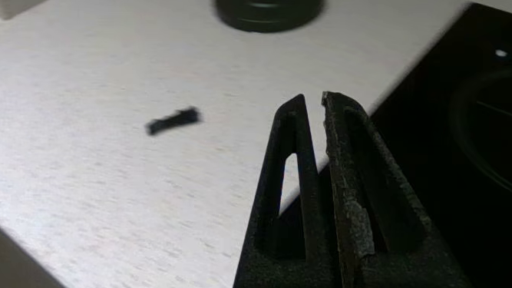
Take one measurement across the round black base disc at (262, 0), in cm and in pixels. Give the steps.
Real size ≈ 13.7 cm
Edges: (214, 0), (324, 0)
Size in pixels = 324 - 214 = 110 px
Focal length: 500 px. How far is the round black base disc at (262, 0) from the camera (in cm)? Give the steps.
Depth = focal length · real size / size in pixels = 500 · 13.7 / 110 = 62.3 cm
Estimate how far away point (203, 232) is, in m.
0.386
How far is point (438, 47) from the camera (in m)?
0.549
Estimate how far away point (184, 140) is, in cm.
46.0
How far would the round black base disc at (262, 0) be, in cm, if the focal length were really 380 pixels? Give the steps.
Depth = focal length · real size / size in pixels = 380 · 13.7 / 110 = 47.3 cm
